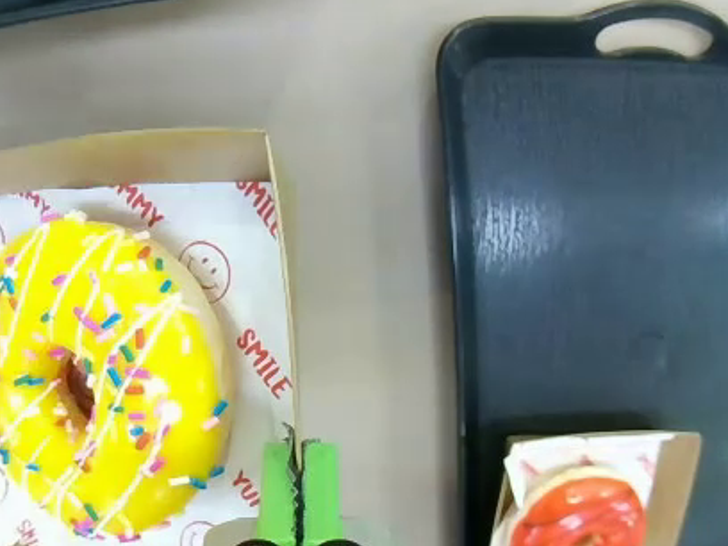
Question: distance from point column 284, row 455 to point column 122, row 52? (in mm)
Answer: 283

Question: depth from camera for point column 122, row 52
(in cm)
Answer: 33.3

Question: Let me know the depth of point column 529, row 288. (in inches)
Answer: 14.5

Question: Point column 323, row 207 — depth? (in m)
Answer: 0.356

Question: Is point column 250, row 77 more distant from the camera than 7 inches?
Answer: yes

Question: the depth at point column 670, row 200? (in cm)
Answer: 37.1

